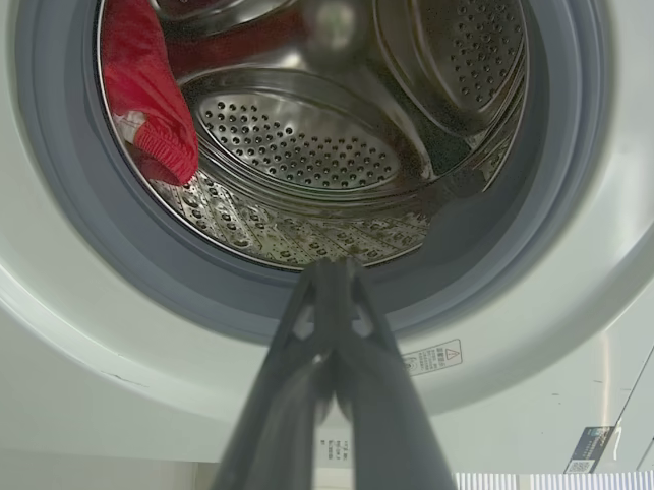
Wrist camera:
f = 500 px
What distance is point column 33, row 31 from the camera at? 27.8 centimeters
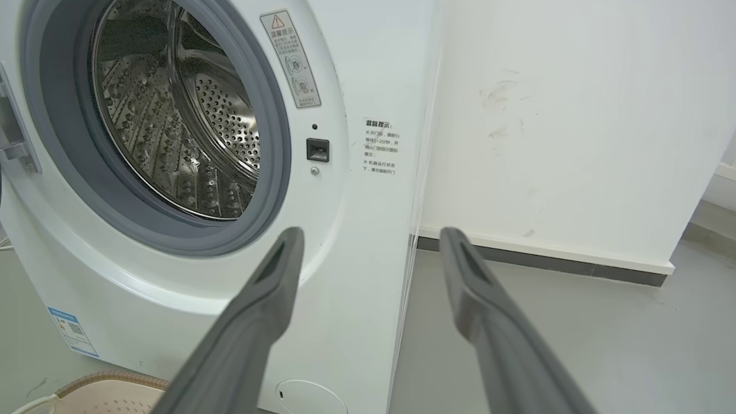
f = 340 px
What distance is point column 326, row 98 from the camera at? 30.8 centimeters
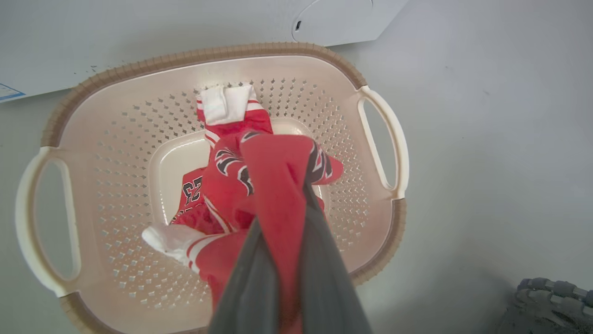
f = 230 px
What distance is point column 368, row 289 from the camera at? 35.0 centimeters
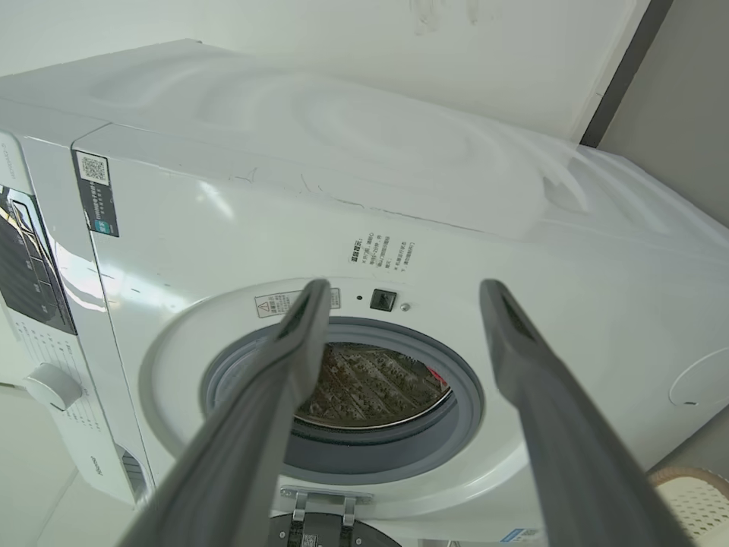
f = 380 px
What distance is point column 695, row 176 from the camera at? 53.0 centimeters
